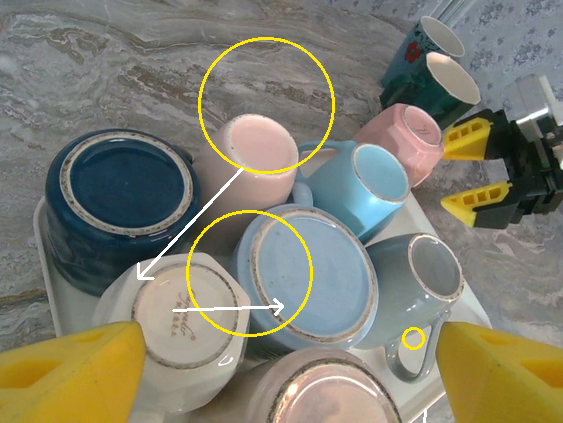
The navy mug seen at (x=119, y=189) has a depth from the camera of 193 millimetres.
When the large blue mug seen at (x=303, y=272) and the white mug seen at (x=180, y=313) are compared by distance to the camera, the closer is the white mug.
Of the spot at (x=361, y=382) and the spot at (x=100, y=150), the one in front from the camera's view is the spot at (x=361, y=382).
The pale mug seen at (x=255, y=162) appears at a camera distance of 221 millimetres.
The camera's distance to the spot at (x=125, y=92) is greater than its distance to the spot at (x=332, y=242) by 96 millimetres.
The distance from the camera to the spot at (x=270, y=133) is 239 millimetres.
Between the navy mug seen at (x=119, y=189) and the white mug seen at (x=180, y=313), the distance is 86 millimetres.
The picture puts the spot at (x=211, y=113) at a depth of 370 millimetres.
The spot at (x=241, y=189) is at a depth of 227 millimetres.
